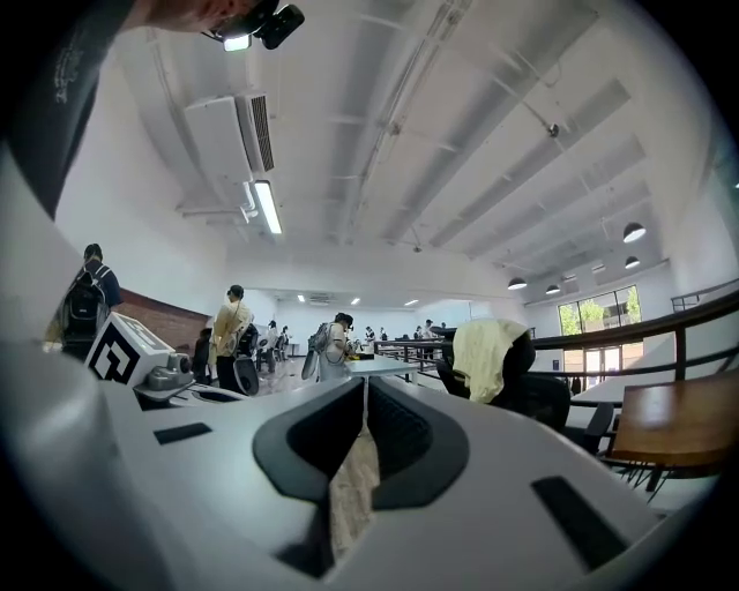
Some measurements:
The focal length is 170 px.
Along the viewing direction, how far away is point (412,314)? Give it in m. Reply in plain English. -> In camera coordinates, point (412,314) has a depth of 5.28 m.
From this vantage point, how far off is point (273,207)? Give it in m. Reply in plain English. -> The distance between the lens and point (273,207) is 2.18 m.
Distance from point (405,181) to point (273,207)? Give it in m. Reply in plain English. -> The distance of point (273,207) from point (405,181) is about 2.16 m.
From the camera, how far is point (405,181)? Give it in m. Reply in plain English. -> Looking through the camera, point (405,181) is about 2.63 m away.
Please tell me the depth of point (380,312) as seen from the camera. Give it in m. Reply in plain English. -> Looking through the camera, point (380,312) is about 5.19 m away.
